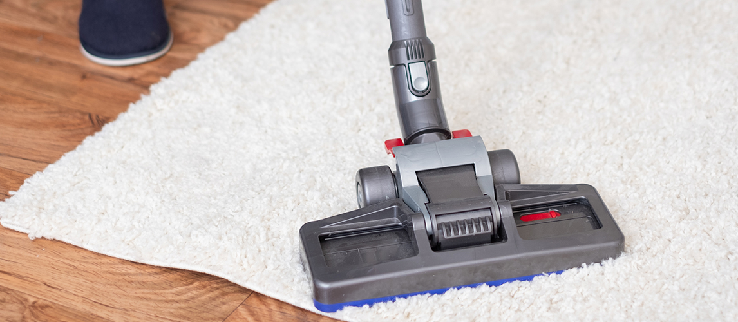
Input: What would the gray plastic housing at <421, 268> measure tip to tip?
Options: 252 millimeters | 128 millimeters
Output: 252 millimeters
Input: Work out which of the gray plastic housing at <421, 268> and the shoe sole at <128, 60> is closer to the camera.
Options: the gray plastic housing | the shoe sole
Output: the gray plastic housing
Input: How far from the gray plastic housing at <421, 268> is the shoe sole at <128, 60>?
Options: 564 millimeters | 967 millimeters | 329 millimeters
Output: 564 millimeters
